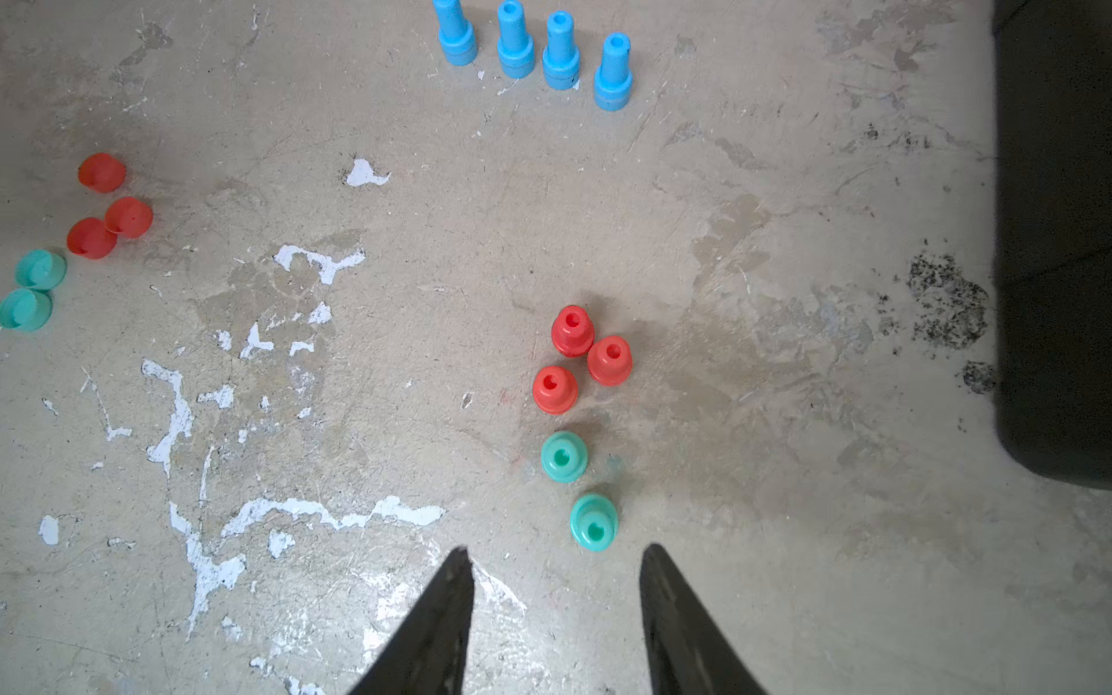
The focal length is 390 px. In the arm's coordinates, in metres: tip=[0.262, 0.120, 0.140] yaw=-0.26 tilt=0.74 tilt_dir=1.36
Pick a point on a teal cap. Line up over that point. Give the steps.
Teal cap: pixel (592, 512)
Going straight down, the gripper lands at: (566, 510)
Offset right in the picture ≈ 0.014 m
Offset up in the picture ≈ 0.003 m
Picture right, in the arm's axes = (cos(yaw), sin(yaw)) = (cos(-0.26), sin(-0.26)) = (0.966, -0.257)
Picture up, in the arm's axes = (-sin(yaw), cos(yaw)) = (0.257, 0.966)
Move = offset right × picture right + offset up × picture up = 0.014 × (0.966, -0.257) + 0.003 × (0.257, 0.966) = (0.014, -0.001) m
Goal = tip + move = (0.262, 0.120) + (0.014, -0.001) = (0.276, 0.119) m
Length of the move = √(0.014² + (-0.001)²) = 0.014 m
Lined up to begin with (within 0.02 m)? 0.014 < 0.02, so yes
